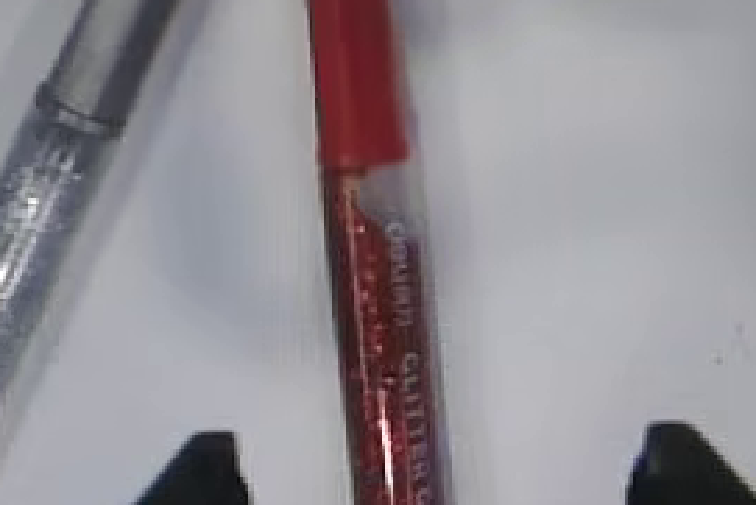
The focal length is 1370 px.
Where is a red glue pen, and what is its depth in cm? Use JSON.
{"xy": [386, 372], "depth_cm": 20.5}
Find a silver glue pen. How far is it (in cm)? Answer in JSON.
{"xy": [6, 274], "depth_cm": 20.6}
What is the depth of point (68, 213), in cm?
20.6
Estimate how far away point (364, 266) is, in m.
0.20
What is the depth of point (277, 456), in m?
0.22
